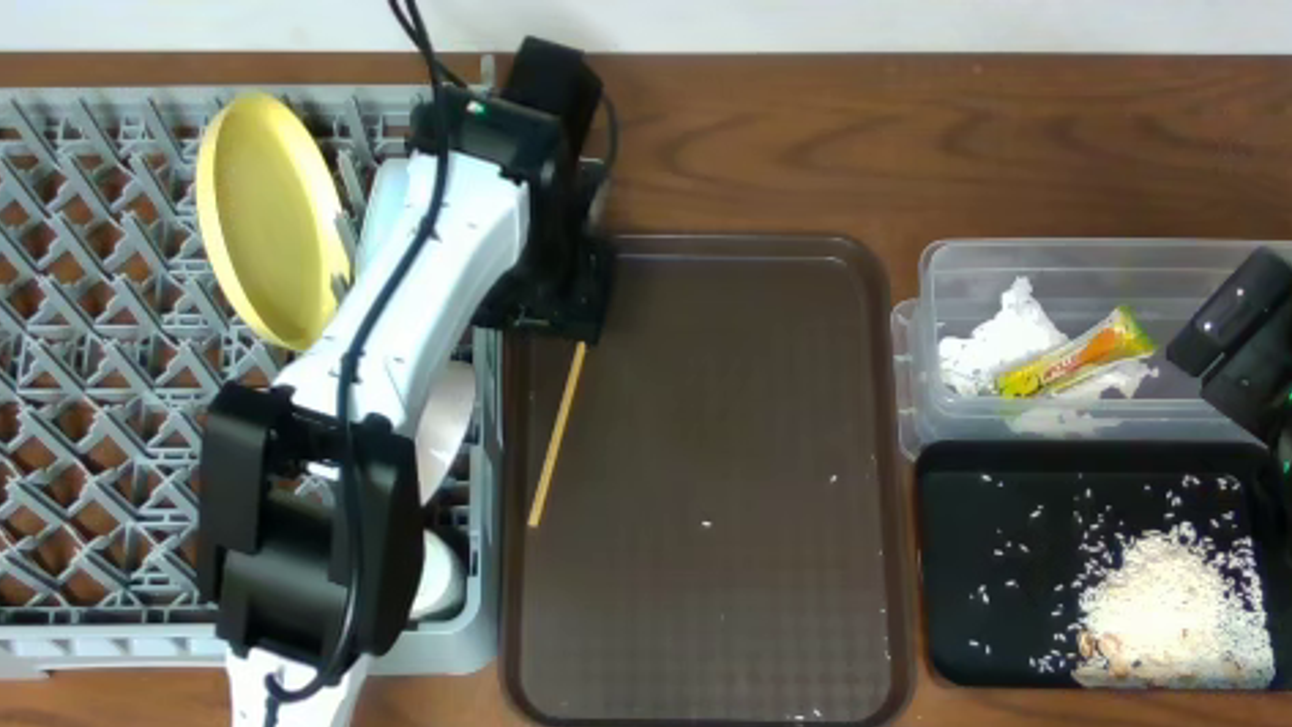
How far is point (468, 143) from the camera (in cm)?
65.0
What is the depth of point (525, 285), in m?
0.794
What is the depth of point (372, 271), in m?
0.601
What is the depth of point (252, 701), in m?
0.610
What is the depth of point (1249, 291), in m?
0.589
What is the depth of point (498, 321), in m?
0.864
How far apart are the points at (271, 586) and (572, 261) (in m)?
0.331
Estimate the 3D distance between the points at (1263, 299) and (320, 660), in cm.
47.5
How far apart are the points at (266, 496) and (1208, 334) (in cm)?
46.2
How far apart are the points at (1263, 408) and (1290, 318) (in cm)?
4.4
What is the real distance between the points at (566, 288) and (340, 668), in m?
0.336
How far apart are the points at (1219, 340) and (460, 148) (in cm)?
38.8
